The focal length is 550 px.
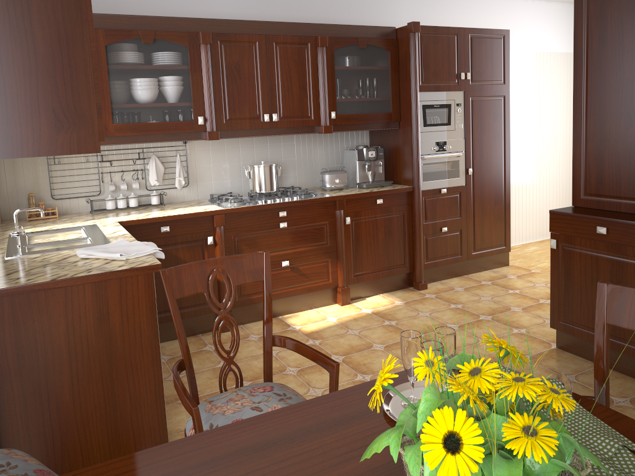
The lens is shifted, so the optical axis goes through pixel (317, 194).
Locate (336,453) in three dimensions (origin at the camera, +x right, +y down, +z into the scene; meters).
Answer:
(0.03, 0.45, 0.95)

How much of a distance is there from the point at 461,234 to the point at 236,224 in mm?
1955

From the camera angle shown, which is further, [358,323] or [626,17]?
[358,323]

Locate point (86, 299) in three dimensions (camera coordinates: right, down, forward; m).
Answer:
(-0.86, 0.39, 2.03)

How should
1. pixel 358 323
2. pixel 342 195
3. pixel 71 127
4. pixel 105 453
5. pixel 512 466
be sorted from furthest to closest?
pixel 342 195 > pixel 358 323 > pixel 105 453 > pixel 71 127 > pixel 512 466

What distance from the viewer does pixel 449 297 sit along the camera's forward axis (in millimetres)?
4056

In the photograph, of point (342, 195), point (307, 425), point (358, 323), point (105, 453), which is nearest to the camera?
point (307, 425)

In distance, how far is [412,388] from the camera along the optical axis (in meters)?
1.09

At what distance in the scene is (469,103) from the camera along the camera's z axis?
4.44 m

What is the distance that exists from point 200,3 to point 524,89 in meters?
3.33

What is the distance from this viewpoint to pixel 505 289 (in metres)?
4.19

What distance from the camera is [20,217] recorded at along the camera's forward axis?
11.6 feet

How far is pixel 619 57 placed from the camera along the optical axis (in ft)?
8.94

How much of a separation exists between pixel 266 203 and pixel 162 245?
721mm

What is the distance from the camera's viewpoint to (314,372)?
2.95m

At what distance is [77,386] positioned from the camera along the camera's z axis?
2.04m

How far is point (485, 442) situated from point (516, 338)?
2.75 m

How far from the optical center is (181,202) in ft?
12.8

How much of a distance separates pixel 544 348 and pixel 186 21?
9.55ft

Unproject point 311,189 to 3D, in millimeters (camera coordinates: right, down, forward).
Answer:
(-43, -30, 3971)

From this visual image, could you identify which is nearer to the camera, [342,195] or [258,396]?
[258,396]

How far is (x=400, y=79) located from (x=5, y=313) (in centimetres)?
317

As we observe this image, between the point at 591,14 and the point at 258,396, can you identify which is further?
the point at 591,14
